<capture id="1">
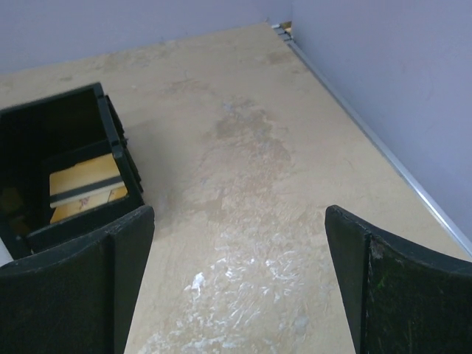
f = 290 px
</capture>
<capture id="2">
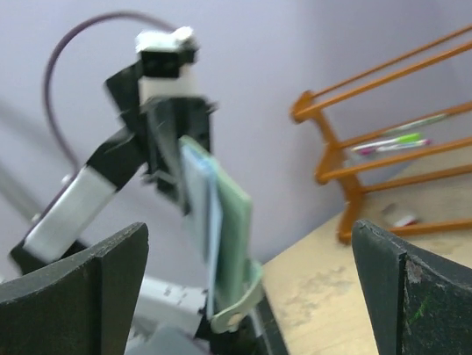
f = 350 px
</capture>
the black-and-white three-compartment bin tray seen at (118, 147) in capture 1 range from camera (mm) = 270
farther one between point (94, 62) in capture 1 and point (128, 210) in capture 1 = point (94, 62) in capture 1
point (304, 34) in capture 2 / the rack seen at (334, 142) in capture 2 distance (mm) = 248
